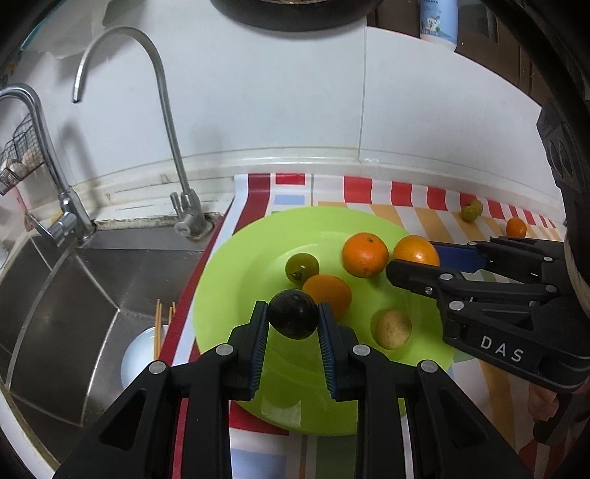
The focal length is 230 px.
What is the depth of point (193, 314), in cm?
15.7
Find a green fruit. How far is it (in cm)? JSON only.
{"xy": [302, 266], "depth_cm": 18.2}
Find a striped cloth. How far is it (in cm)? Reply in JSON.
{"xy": [431, 212], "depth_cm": 28.6}
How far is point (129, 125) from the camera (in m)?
0.26
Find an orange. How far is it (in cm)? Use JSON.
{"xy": [365, 255], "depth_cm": 18.2}
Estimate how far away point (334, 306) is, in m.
0.16
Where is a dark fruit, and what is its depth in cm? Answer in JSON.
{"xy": [291, 311], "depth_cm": 10.8}
